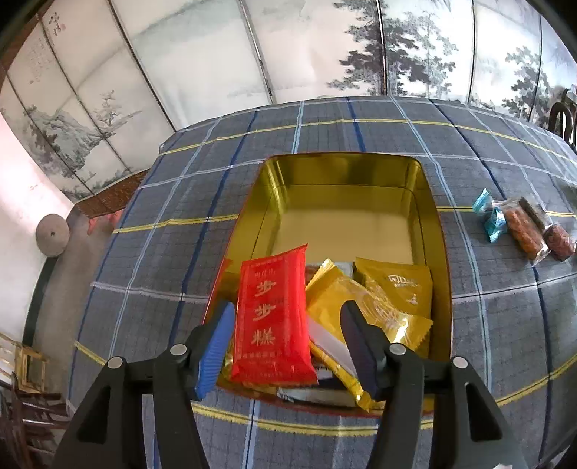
What's the camera's distance to the gold-lined toffee tin at pixel (362,180)?
Answer:
25.5 centimetres
Is it point (406,101) or point (250,437) that's farther from the camera?
Answer:
point (406,101)
Tell me: point (201,185) or the red snack packet at pixel (273,321), which is nearer the camera?
Answer:
the red snack packet at pixel (273,321)
How far into the scene is point (309,273), counting from the camera?
Answer:
18.6 centimetres
